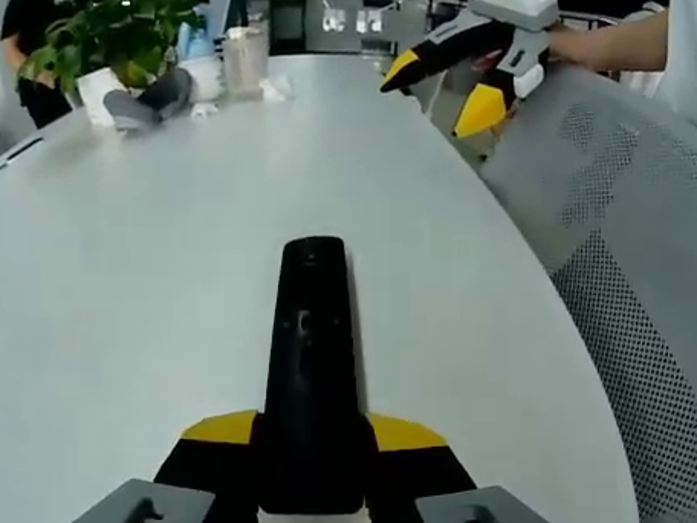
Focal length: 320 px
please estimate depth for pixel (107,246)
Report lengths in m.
0.204 metres
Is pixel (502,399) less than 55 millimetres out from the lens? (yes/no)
No
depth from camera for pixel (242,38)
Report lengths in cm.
44.1 centimetres
